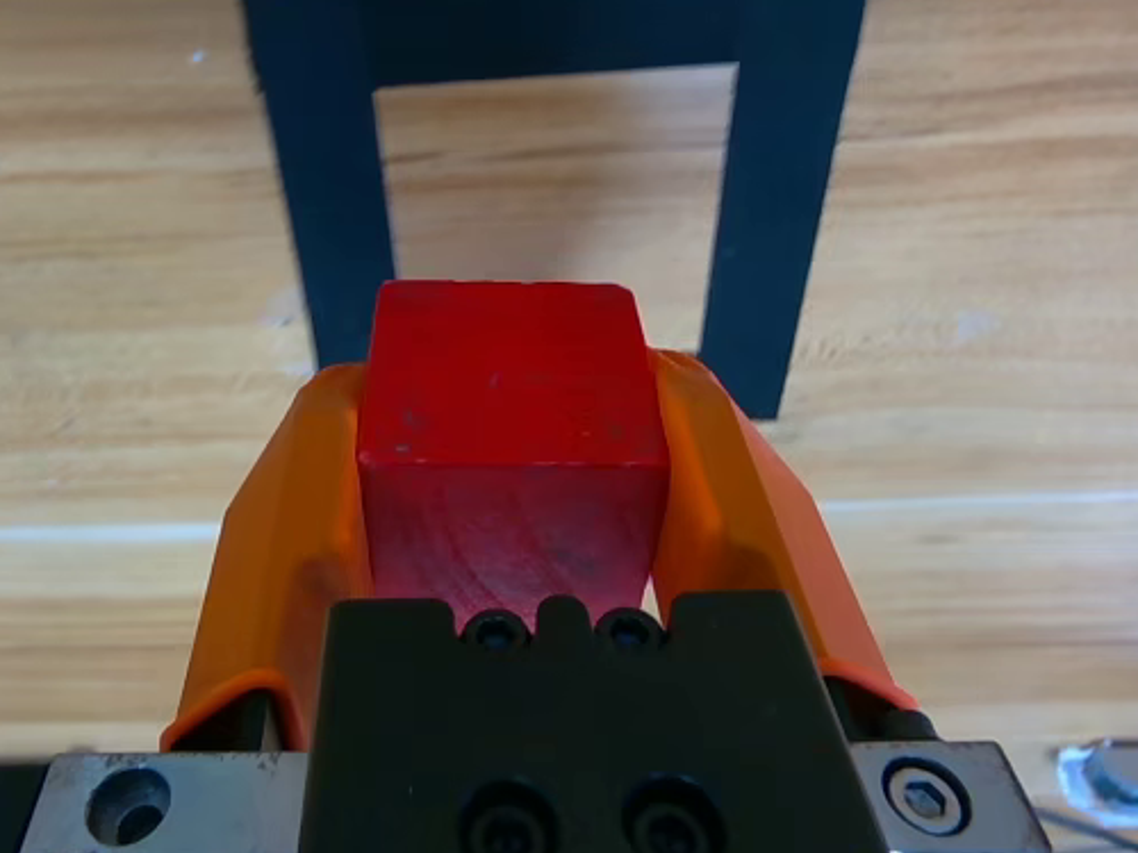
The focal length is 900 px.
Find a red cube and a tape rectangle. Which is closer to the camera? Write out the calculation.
Red cube: at (513, 451), depth ~ 11.6 cm
Tape rectangle: at (779, 153), depth ~ 16.2 cm
Depths: 11.6 < 16.2
Closer: red cube
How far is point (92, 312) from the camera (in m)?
0.186
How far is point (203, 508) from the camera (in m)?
0.221
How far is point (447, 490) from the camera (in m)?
0.117
